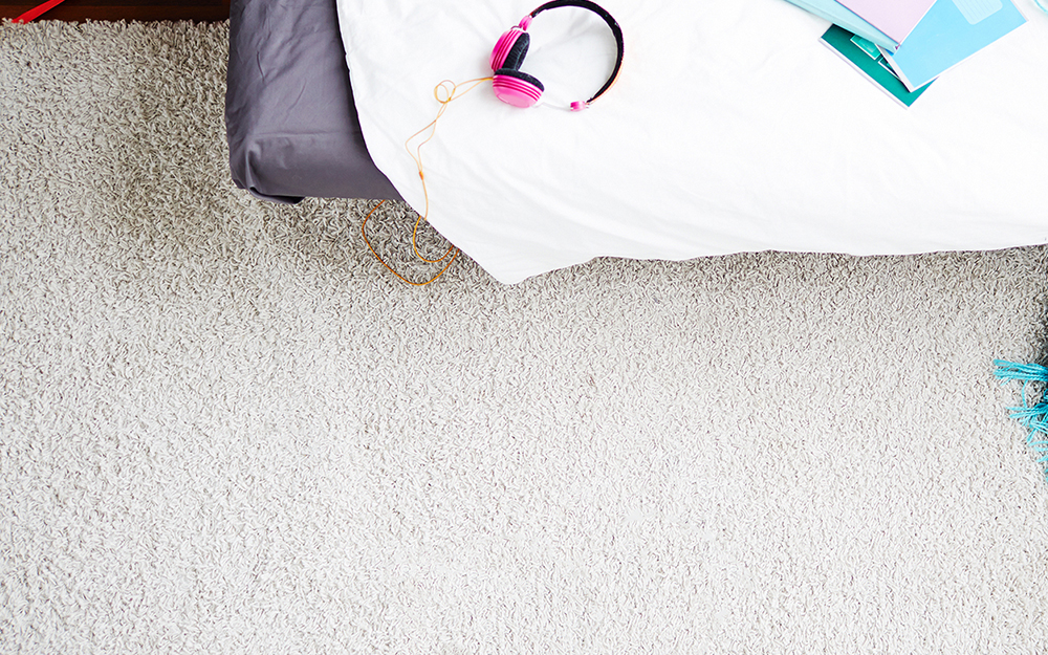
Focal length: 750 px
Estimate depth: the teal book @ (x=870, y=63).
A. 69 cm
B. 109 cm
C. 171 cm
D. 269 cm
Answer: B.
